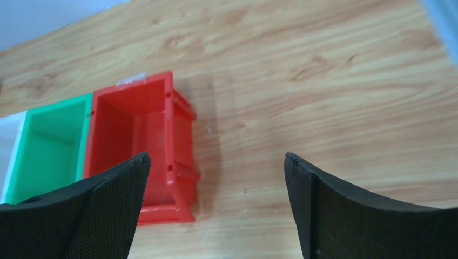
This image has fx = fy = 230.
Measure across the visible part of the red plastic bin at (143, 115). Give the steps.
True span ≈ 13.1 cm
Edges: (86, 151), (192, 146)
Span in pixels = √((192 - 86)² + (151 - 146)²) = 106 px
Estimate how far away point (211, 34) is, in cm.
39.1
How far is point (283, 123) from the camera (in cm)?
30.5
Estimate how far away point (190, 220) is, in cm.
26.9
